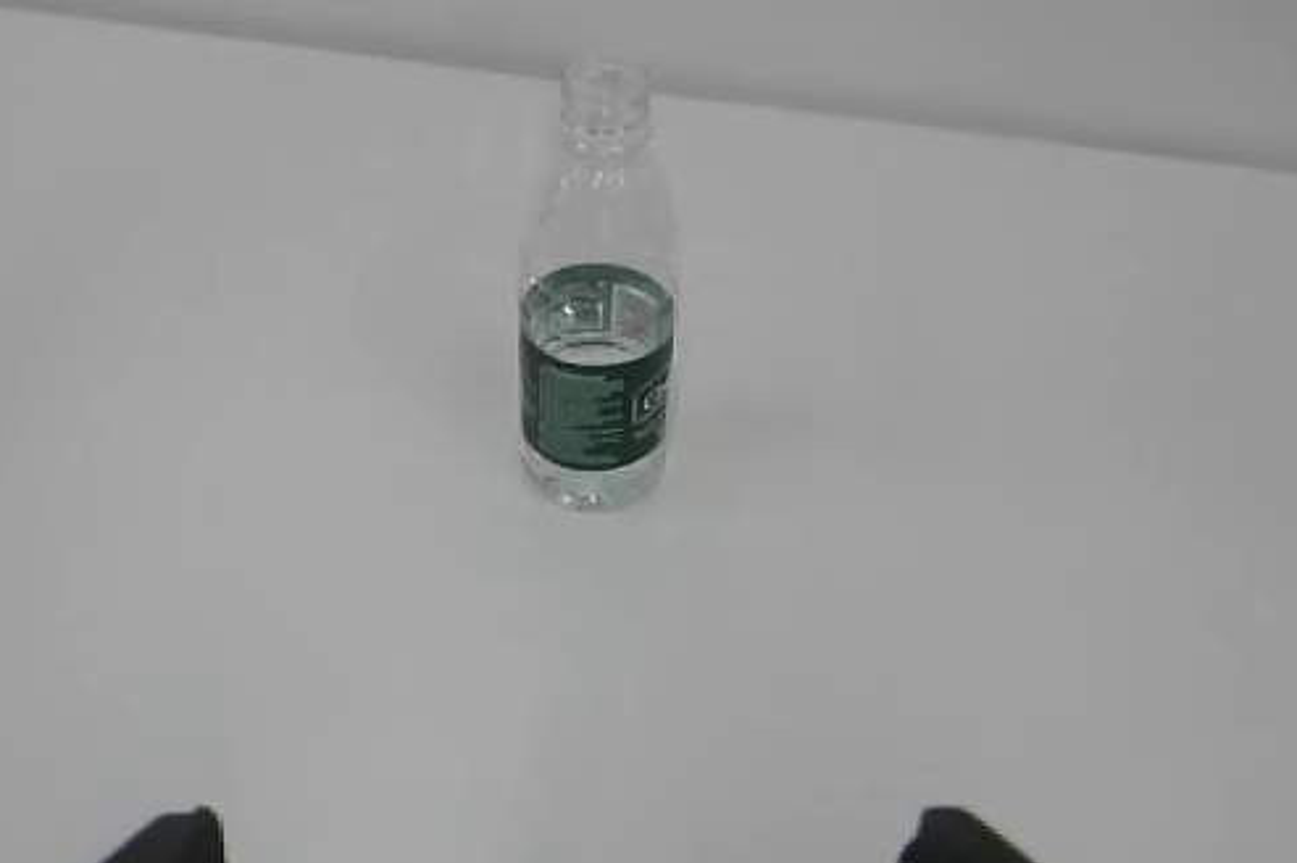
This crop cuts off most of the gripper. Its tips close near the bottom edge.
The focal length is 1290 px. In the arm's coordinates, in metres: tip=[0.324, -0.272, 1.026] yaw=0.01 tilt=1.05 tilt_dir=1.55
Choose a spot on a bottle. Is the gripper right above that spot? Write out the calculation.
Bottle: pixel (598, 290)
Spot straight below the gripper: below the picture
Gap right in the picture ~ 0.031 m
Gap up in the picture ~ 0.293 m
Picture right, in the arm's axes = (cos(yaw), sin(yaw)) = (cos(0.01), sin(0.01)) = (1.000, 0.010)
Picture up, in the arm's axes = (-sin(yaw), cos(yaw)) = (-0.010, 1.000)
Move = gap right * picture right + gap up * picture up = 0.031 * (1.000, 0.010) + 0.293 * (-0.010, 1.000) = (0.028, 0.293) m
Goal = tip + move = (0.324, -0.272) + (0.028, 0.293) = (0.352, 0.021) m
Length of the move = sqrt(0.028**2 + 0.293**2) = 0.294 m
Lined up (within 0.02 m)? 0.294 >= 0.02, so no
